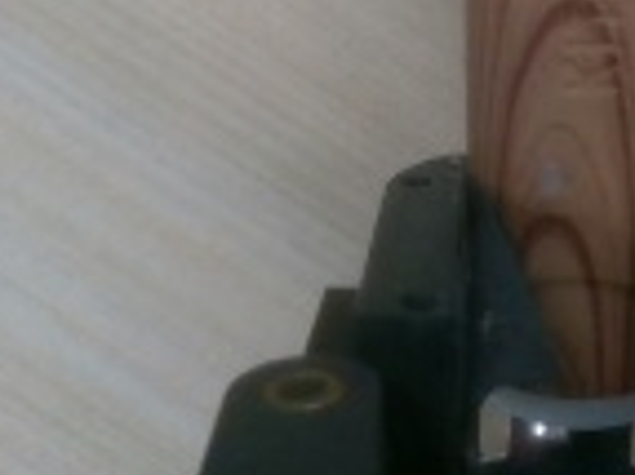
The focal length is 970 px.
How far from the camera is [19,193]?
15.2 cm

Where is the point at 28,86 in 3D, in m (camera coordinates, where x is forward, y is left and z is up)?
(0.148, 0.041, 0.022)

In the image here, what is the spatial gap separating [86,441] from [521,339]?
86 millimetres

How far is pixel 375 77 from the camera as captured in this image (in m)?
0.137

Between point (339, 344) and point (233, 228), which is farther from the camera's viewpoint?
point (233, 228)

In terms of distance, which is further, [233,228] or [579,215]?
[233,228]

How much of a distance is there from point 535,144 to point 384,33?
2.15 inches

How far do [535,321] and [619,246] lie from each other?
0.45 inches

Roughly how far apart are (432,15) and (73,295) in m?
0.068

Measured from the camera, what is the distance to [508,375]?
9.6 centimetres

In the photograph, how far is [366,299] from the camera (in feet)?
0.255

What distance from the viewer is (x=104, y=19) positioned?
144 millimetres

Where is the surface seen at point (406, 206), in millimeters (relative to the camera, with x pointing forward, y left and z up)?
(93, -9, 3)

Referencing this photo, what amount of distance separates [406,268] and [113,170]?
7.7 cm

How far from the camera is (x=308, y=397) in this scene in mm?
73

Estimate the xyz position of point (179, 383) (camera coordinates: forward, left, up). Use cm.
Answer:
(15.2, 2.0, -2.2)

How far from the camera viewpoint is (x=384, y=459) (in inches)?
2.59

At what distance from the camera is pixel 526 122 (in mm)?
85

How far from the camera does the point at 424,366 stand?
7.6cm

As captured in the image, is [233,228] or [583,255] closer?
[583,255]

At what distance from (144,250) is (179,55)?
2.9 centimetres
